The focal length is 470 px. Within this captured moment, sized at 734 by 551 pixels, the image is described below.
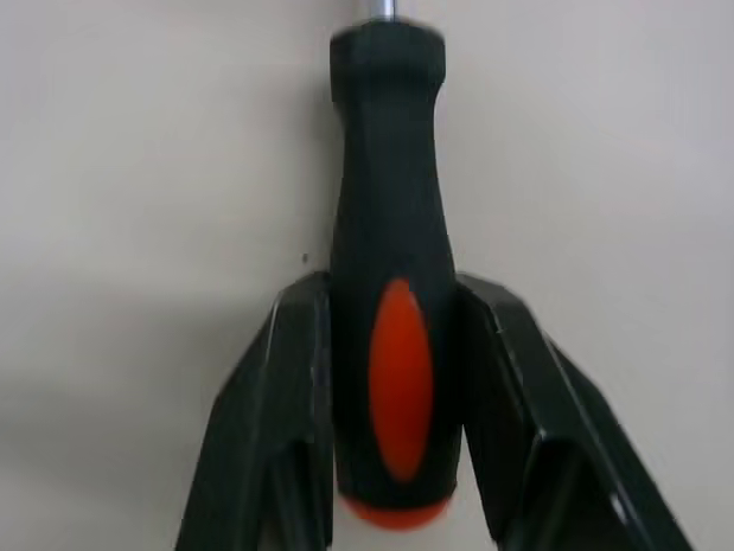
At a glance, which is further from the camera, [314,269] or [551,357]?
[314,269]

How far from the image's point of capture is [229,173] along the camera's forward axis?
10.2 centimetres

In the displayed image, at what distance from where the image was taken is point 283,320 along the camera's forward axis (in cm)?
6.9

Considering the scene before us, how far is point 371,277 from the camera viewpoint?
79 mm

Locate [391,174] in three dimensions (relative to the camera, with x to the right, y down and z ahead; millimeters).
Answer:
(4, -18, 83)

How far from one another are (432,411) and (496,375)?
17 mm

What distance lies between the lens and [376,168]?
84 millimetres

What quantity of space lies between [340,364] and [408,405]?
1.3 cm

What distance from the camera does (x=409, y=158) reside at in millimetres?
84

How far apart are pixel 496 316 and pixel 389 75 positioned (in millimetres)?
47

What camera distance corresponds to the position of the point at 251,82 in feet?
0.33

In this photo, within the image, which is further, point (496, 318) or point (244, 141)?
point (244, 141)

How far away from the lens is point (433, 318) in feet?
0.26

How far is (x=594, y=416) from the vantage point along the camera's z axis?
0.06 meters

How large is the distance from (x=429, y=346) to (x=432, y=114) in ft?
0.14

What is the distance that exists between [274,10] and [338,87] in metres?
0.03

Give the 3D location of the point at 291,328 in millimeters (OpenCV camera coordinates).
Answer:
(-11, 8, 68)

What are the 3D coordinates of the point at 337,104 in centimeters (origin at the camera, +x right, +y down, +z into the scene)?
(-0.6, -3.3, 9.1)

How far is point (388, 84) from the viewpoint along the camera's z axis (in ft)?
0.28

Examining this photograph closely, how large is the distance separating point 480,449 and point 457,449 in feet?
0.04
